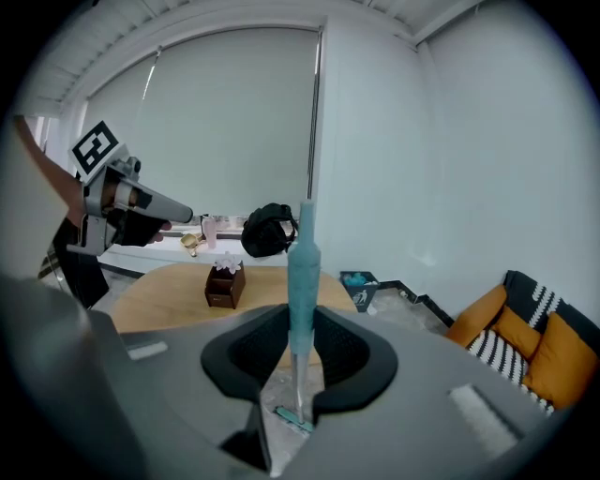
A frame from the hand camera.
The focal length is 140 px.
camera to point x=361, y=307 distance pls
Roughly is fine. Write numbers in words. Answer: Ninety-four centimetres
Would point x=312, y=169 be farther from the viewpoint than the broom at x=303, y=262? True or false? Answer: True
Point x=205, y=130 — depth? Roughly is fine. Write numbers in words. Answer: Eighty-three centimetres
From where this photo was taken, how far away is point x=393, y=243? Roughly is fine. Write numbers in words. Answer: One hundred ten centimetres
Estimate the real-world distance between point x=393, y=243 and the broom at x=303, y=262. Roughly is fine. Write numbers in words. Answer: One hundred twenty-seven centimetres
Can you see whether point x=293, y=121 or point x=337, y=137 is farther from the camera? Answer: Point x=293, y=121
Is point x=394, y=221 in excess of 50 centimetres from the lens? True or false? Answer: True
